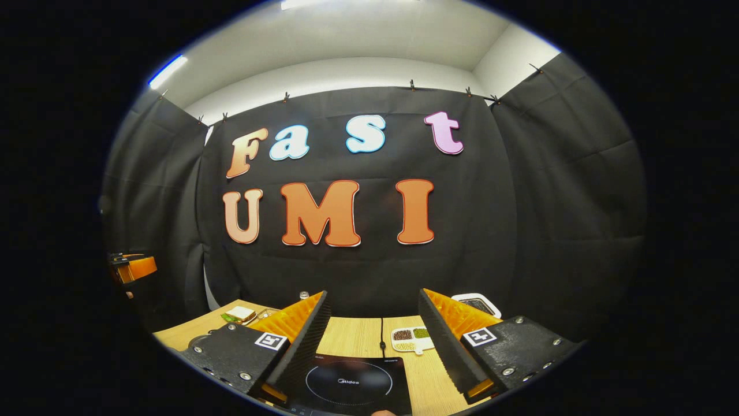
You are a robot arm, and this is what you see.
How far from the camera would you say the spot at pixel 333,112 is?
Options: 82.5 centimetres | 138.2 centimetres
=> 82.5 centimetres
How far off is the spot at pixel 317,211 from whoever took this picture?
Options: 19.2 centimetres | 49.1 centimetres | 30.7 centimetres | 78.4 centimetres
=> 78.4 centimetres
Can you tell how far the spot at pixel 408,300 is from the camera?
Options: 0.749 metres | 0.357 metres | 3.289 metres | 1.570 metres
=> 0.749 metres
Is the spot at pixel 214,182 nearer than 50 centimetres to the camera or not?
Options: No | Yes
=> No
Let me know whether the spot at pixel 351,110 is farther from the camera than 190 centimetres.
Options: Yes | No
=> No
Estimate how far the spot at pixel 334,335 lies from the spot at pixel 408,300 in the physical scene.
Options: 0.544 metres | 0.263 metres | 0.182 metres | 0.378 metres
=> 0.378 metres
